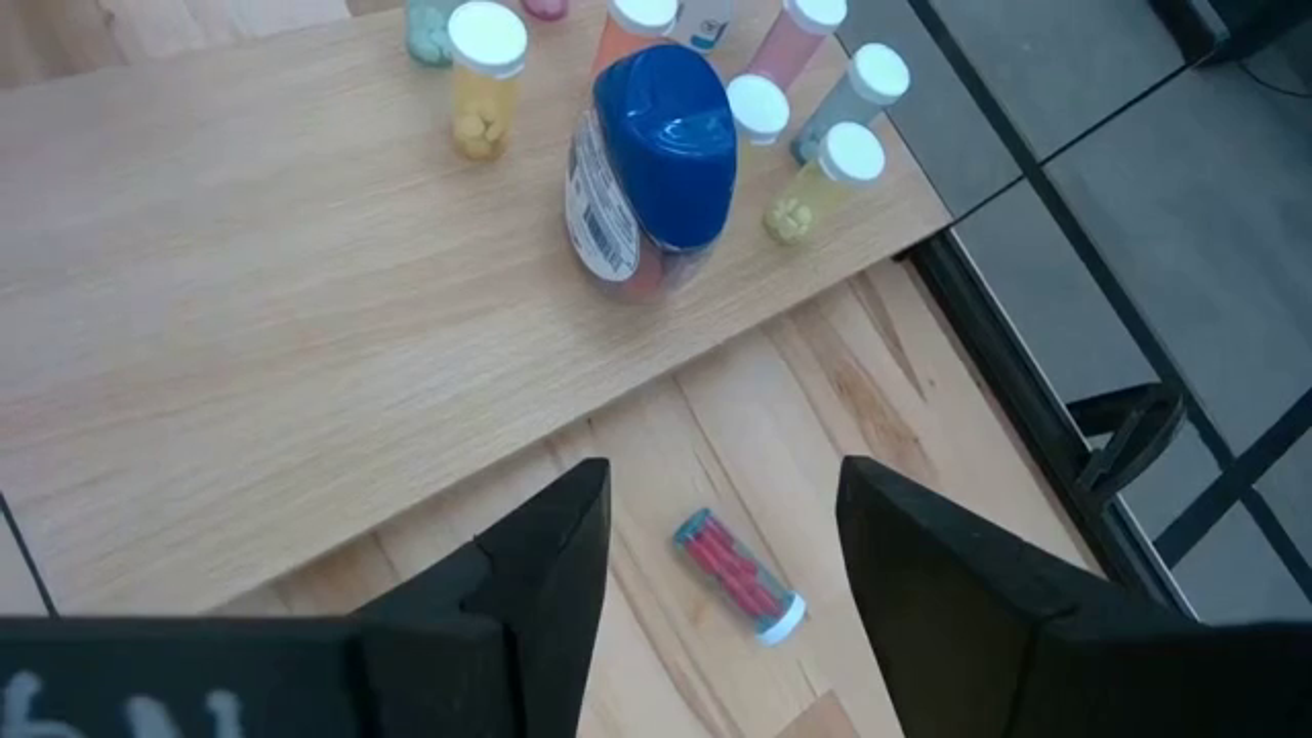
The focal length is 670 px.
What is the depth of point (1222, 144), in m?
2.02
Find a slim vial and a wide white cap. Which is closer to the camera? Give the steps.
Slim vial: pixel (771, 605), depth ≈ 29.0 cm
Wide white cap: pixel (476, 39), depth ≈ 22.6 cm
Compare the depths: 22.6 < 29.0
Closer to the camera: wide white cap
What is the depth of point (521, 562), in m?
0.07
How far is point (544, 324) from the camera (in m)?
0.27
